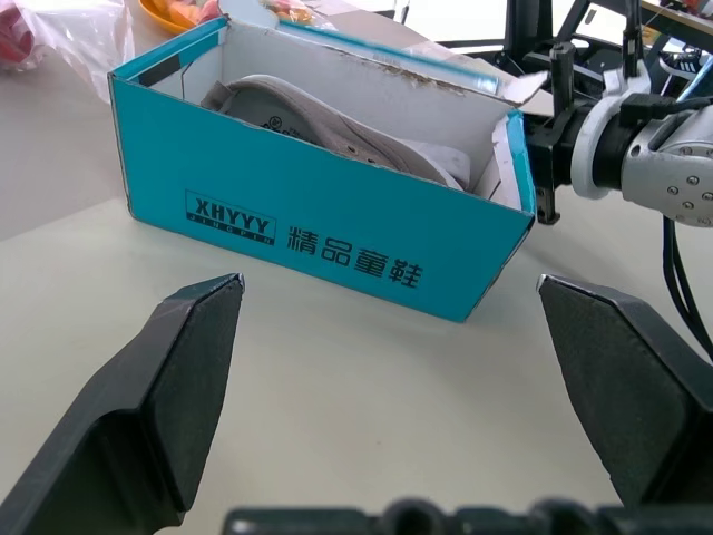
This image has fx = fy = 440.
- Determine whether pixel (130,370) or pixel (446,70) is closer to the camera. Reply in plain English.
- Pixel (130,370) is nearer the lens.
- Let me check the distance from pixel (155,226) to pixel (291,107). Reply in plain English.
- It's about 11.3cm.
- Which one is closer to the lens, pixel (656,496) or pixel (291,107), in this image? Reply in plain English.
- Looks like pixel (656,496).
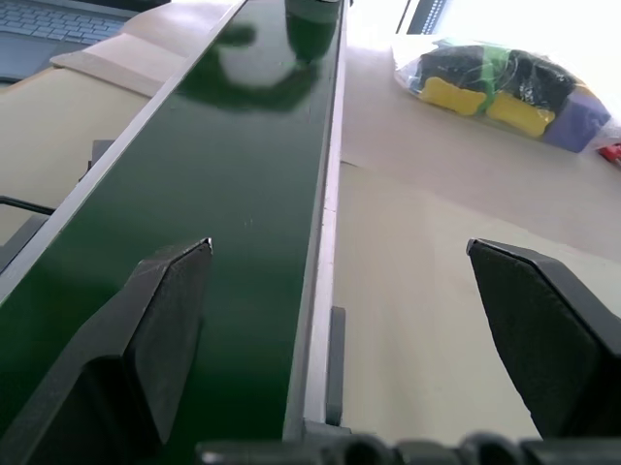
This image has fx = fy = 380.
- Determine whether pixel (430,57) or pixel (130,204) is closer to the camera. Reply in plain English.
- Pixel (130,204) is nearer the lens.
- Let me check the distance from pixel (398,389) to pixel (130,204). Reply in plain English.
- It's about 14.6cm.
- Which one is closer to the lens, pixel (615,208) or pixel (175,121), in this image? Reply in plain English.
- Looks like pixel (175,121).
